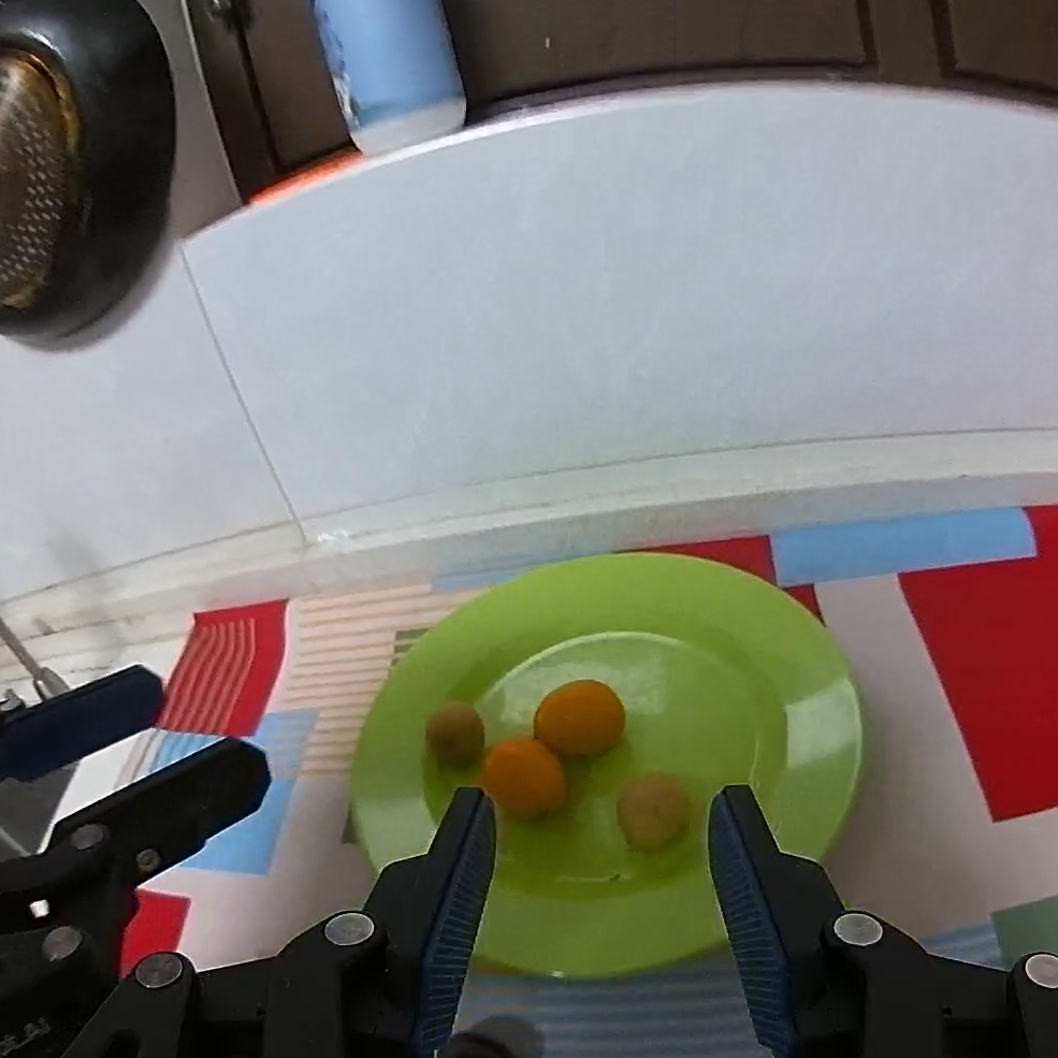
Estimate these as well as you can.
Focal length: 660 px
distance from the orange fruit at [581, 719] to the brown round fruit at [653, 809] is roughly 5.1 centimetres
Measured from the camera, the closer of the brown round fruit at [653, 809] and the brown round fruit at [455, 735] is the brown round fruit at [653, 809].
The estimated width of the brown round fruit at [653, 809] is 2.7 centimetres.
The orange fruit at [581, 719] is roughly 3.7 centimetres across.
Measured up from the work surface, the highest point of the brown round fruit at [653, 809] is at 2.7 centimetres.
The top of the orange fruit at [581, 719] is 3.2 centimetres above the work surface.
